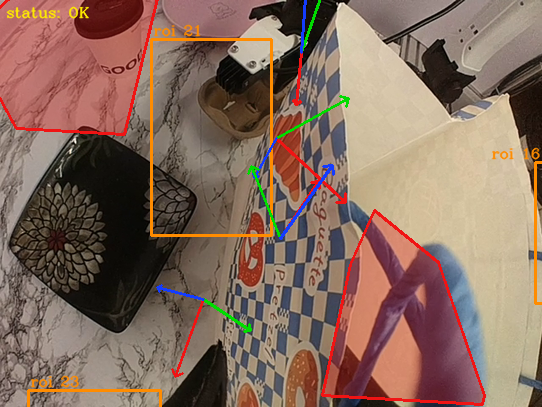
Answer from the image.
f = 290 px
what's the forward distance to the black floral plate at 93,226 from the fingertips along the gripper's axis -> It's 8 inches.
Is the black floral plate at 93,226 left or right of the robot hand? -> That's left.
